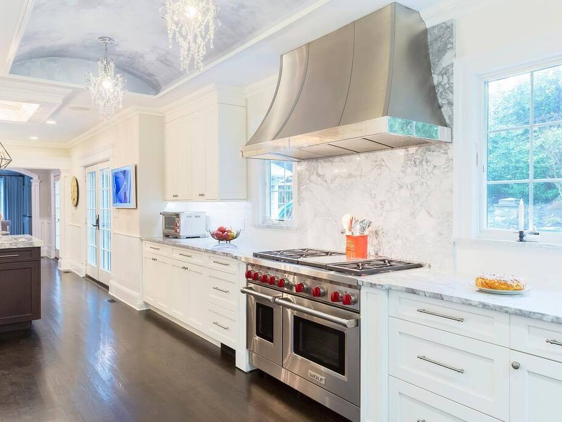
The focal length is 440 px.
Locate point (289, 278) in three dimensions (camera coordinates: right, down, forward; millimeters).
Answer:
(55, 461, 2964)

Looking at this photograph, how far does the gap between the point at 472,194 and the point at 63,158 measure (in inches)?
326

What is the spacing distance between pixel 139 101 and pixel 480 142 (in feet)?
13.1

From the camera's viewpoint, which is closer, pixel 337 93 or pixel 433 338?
pixel 433 338

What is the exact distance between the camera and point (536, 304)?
5.93 ft

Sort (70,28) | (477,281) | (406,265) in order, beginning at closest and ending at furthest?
(477,281), (406,265), (70,28)

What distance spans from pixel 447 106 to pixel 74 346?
12.3 feet

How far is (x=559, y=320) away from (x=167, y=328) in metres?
3.84

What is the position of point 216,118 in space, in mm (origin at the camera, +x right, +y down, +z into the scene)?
(-669, -954, 4504)

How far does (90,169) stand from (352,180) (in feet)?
19.0

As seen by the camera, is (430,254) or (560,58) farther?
(430,254)

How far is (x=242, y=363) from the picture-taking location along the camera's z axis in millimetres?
3423

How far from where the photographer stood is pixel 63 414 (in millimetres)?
2743

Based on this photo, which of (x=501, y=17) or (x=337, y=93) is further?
(x=337, y=93)

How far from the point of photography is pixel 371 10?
2.78 meters

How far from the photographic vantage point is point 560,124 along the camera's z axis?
2260mm

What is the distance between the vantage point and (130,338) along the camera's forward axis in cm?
427

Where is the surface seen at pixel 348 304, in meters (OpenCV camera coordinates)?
(0.39, 0.53, 2.49)

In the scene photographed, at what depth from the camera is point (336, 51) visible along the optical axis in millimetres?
2971

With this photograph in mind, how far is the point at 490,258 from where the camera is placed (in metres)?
2.47

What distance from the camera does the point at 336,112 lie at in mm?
2780

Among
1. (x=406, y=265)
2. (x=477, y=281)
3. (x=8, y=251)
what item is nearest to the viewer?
(x=477, y=281)

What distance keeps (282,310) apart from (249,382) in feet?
2.10
